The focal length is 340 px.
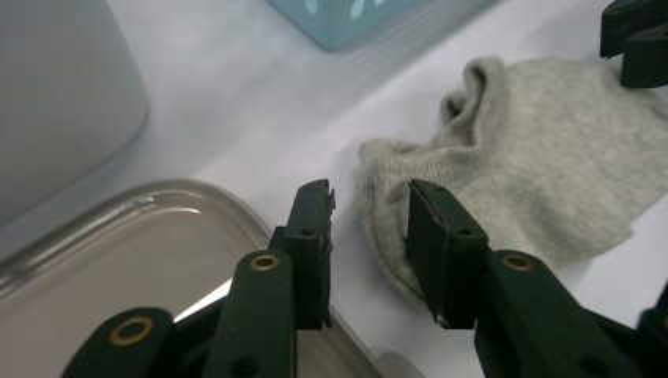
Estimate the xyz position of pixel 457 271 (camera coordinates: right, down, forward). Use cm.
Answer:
(2.6, 1.7, 7.2)

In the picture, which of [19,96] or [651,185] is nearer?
[19,96]

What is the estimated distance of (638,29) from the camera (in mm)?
151

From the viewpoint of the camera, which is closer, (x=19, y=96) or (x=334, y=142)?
(x=19, y=96)

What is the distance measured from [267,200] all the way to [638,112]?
0.563 ft

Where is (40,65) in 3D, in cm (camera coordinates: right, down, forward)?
(-7.3, -3.1, 8.5)

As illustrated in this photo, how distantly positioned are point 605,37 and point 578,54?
26 mm

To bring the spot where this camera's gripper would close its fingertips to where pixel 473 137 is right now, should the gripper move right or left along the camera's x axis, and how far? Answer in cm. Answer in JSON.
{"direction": "right", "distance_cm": 4.1}

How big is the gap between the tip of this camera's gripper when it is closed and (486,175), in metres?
0.04

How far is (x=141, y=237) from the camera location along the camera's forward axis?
11.7 cm

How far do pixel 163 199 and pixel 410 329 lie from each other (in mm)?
98

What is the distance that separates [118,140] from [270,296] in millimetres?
102

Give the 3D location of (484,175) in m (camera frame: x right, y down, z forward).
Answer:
(0.052, -0.005, 0.118)

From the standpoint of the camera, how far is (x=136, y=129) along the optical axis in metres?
0.13

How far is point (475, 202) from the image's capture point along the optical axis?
4.44 inches

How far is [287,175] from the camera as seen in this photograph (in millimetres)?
135

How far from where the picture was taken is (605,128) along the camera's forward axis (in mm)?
146

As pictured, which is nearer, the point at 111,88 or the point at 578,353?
the point at 578,353

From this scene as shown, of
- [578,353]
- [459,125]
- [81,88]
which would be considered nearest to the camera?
[578,353]

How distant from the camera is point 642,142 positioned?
145mm

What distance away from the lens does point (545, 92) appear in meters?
0.15

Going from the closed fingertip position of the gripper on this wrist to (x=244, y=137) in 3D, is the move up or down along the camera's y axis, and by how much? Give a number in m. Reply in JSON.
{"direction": "up", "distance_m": 0.023}

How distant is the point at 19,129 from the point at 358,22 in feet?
0.43

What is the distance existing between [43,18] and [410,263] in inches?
4.52

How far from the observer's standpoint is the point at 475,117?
129 mm

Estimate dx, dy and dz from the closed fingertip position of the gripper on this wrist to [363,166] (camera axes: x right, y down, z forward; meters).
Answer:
(0.000, -0.010, 0.012)

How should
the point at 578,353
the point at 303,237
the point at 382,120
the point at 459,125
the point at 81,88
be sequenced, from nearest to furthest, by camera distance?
the point at 578,353, the point at 303,237, the point at 81,88, the point at 459,125, the point at 382,120
